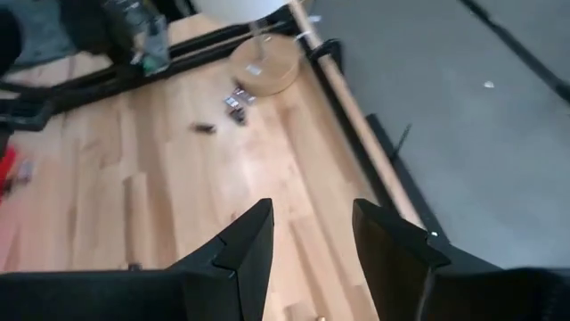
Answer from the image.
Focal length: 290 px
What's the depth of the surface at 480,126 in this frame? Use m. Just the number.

1.425

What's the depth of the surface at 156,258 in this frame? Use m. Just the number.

0.453

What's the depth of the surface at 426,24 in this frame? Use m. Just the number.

1.807

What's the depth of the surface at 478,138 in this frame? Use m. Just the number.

1.395

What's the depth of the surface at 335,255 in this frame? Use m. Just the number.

0.418

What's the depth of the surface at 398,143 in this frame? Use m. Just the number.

1.439

